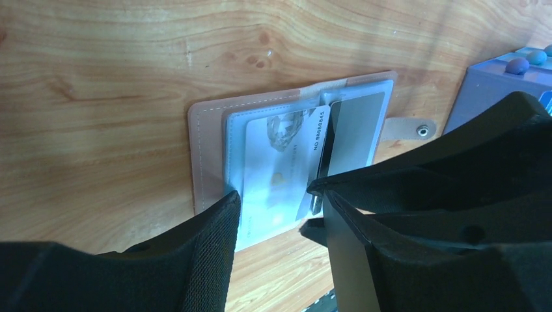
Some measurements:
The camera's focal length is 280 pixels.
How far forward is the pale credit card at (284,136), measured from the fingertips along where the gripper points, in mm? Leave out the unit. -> 26
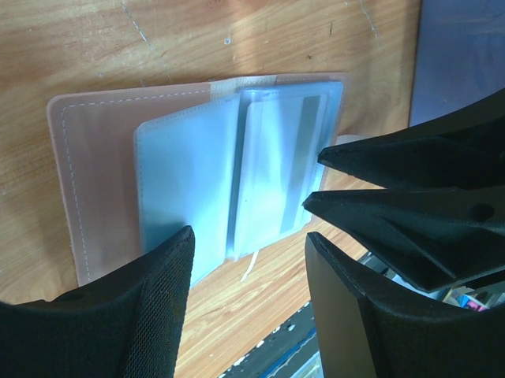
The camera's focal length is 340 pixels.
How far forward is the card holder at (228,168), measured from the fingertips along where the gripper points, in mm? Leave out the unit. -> 30
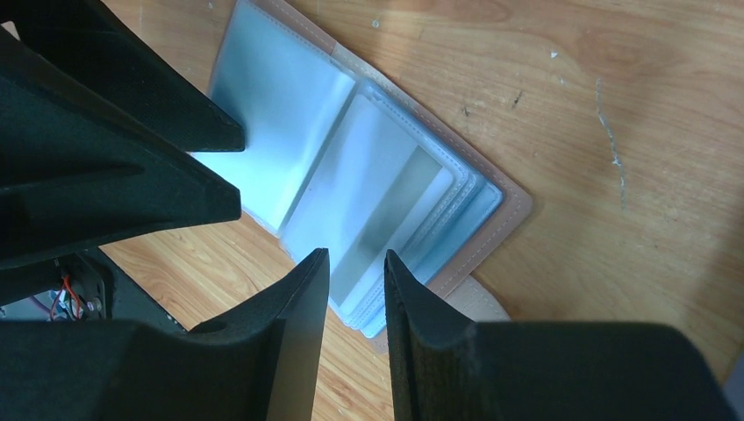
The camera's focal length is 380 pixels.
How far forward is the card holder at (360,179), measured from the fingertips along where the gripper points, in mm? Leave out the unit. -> 31
